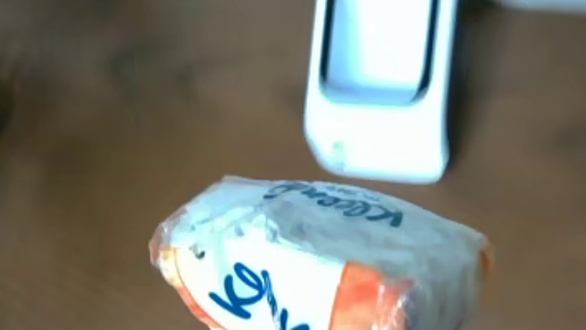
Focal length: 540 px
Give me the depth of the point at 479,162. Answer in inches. 14.0 in.
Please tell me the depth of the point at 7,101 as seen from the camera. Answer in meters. 0.566 m.
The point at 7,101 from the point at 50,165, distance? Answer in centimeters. 10.8 cm.
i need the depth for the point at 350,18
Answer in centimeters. 33.7 cm.
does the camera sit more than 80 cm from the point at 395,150 No.
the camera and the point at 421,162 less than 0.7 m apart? Yes.
